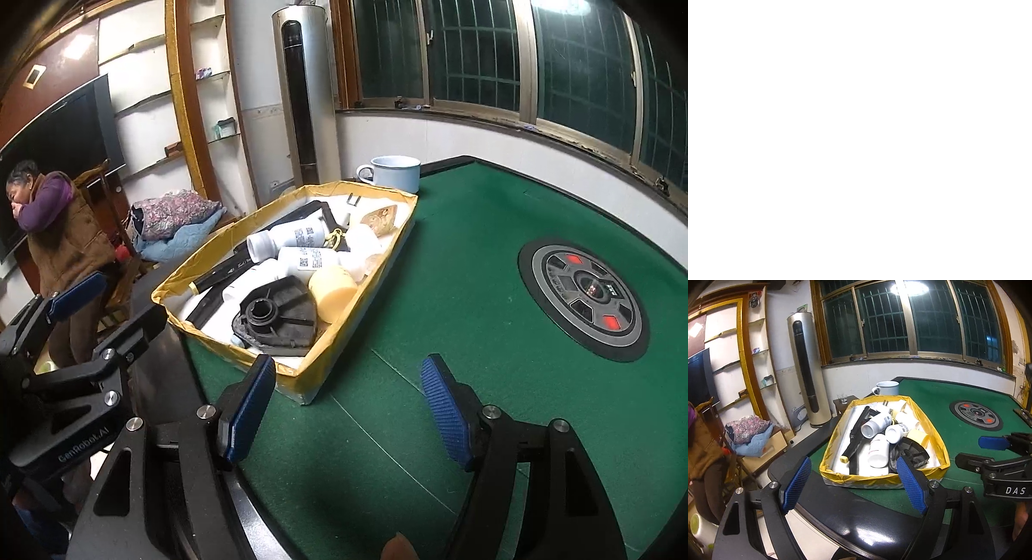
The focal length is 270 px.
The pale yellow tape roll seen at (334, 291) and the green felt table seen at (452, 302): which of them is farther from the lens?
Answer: the green felt table
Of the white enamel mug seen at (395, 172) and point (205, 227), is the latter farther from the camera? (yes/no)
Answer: yes
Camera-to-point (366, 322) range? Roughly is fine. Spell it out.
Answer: twenty-two centimetres
